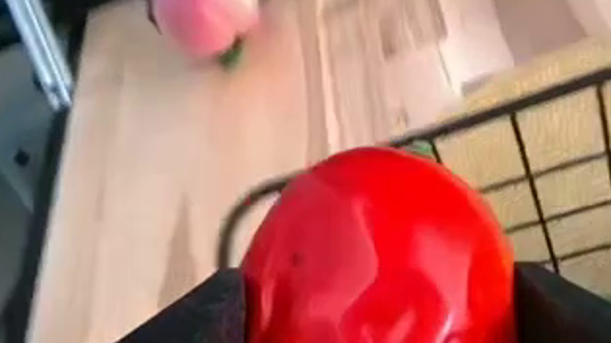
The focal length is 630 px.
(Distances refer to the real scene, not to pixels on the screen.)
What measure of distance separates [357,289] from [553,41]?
0.32 meters

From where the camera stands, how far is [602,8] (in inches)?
14.16

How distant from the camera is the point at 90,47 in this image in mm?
574

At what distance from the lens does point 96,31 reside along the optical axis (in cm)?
58.2

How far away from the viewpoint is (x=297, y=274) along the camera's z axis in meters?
0.09

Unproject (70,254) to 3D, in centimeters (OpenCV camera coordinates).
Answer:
(-16.6, 5.9, 45.0)

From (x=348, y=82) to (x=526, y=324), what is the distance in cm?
33.4

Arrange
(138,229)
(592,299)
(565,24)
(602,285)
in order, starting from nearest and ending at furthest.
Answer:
(592,299) → (602,285) → (565,24) → (138,229)

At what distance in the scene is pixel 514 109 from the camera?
0.21 meters

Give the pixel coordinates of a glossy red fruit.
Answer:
(385, 328)

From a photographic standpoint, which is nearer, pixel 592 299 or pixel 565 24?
pixel 592 299

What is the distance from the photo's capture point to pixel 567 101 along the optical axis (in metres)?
0.34

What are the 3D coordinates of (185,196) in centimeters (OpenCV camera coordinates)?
(-8.1, 1.7, 42.8)

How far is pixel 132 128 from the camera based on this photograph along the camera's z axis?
1.603 feet

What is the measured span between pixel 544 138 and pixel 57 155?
376mm

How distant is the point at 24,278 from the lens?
459 millimetres

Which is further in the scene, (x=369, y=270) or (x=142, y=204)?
(x=142, y=204)

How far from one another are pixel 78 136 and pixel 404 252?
0.47 meters
